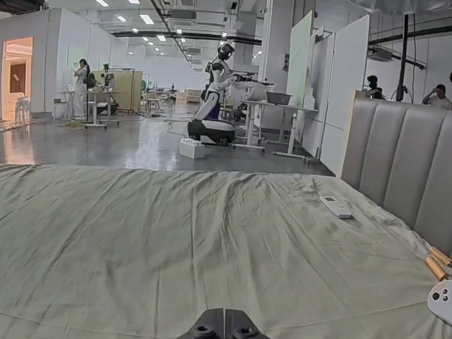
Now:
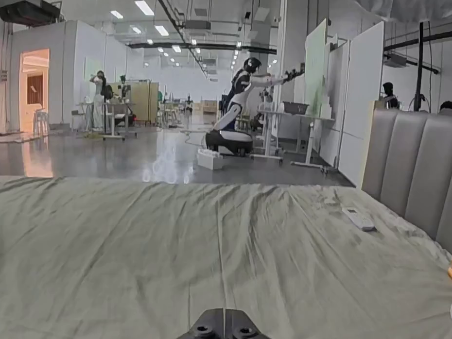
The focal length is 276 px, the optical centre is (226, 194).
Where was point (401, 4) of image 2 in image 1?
out of view
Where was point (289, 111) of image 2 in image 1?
[272, 101]
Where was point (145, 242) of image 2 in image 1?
[117, 227]
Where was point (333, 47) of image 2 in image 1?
[318, 39]
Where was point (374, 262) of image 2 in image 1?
[350, 250]
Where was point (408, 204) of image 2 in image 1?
[387, 193]
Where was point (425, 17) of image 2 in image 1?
[409, 9]
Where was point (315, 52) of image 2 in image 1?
[300, 43]
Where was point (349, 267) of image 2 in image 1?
[323, 254]
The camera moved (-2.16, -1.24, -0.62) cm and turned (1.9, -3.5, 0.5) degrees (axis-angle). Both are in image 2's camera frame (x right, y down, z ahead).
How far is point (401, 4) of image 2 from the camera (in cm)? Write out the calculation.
Same point in image 1: out of view, so can't triangulate
Depth by eye ~ 81.8 cm
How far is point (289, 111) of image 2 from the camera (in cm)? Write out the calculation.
Same point in image 1: (272, 101)
Lens distortion: too large to triangulate
Depth by eye ~ 369.9 cm
